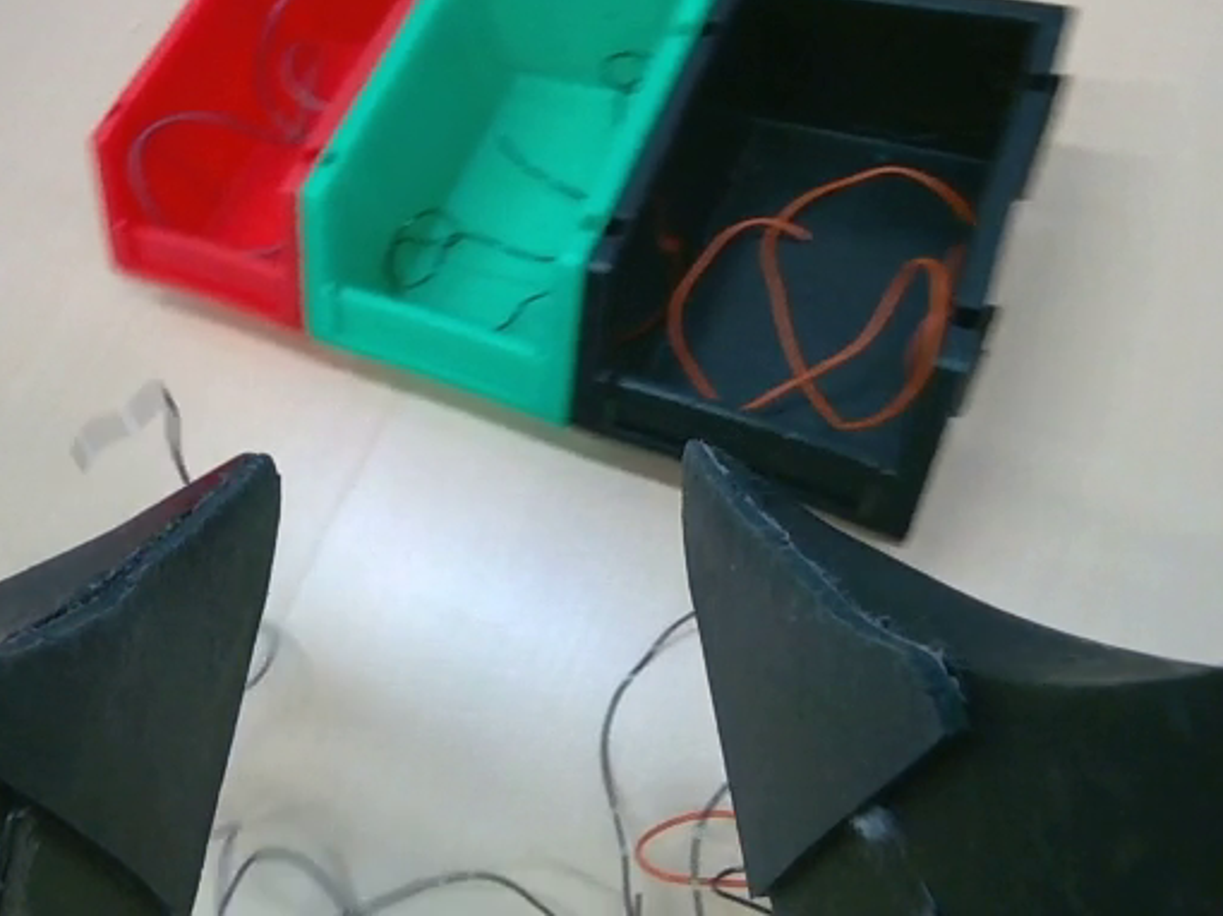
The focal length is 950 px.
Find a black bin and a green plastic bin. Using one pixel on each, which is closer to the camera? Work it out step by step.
Black bin: pixel (818, 82), depth ≈ 37.8 cm
Green plastic bin: pixel (461, 197), depth ≈ 43.9 cm
Compare the depths: 37.8 < 43.9
Closer to the camera: black bin
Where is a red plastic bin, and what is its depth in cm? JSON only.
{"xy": [236, 101], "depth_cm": 46.7}
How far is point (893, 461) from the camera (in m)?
0.29
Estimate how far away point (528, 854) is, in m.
0.31
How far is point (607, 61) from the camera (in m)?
0.42
